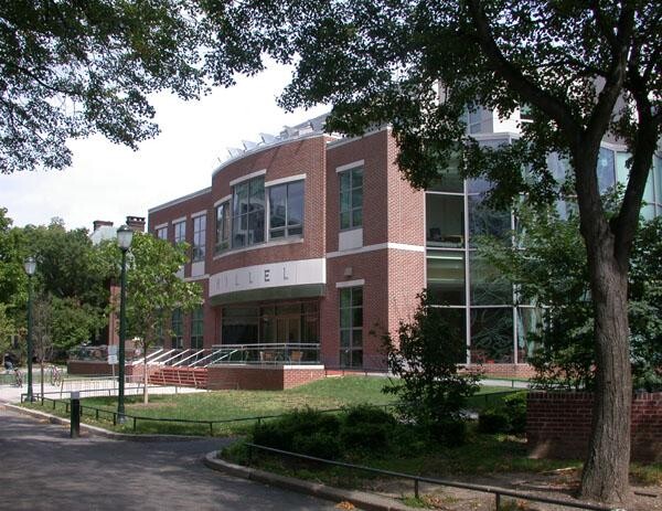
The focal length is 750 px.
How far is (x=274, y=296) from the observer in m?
32.3

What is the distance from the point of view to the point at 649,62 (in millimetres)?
10812

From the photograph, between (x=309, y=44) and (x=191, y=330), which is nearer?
(x=309, y=44)

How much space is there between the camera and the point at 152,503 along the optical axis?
9.02 meters

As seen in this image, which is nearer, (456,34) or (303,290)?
(456,34)

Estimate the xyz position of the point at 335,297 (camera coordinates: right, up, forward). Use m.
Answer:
(0.20, -1.69, 30.28)

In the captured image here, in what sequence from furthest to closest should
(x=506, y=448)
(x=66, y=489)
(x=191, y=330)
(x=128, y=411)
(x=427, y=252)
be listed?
(x=191, y=330)
(x=427, y=252)
(x=128, y=411)
(x=506, y=448)
(x=66, y=489)

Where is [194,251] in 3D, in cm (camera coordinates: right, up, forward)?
(-798, 26, 4391)

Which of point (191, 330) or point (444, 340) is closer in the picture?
point (444, 340)

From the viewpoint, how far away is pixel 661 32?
34.7ft

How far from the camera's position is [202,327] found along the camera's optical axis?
4106 cm

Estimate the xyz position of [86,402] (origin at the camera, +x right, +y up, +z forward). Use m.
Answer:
(-8.17, -4.91, 25.06)

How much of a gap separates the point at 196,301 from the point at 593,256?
62.2ft

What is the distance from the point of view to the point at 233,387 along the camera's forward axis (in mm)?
29312

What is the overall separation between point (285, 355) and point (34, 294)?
109 feet

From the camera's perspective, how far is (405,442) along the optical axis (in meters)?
12.4

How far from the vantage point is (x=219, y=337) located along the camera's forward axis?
126ft

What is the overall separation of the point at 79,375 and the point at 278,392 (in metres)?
21.5

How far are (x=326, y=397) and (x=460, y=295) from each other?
8.51m

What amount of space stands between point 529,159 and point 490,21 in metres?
3.07

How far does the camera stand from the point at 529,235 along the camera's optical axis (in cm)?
1430

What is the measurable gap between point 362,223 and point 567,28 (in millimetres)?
18346

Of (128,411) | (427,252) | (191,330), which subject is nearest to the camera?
(128,411)
